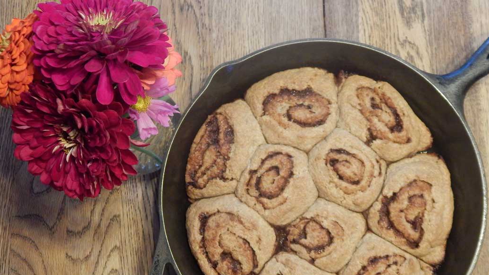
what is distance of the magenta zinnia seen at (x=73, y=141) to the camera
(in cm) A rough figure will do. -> 46
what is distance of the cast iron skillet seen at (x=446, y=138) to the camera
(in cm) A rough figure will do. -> 60
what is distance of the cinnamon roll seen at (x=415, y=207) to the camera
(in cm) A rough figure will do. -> 58
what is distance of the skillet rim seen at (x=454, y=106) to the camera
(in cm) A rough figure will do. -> 57
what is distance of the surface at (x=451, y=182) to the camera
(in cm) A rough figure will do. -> 61
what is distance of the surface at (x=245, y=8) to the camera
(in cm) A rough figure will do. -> 64
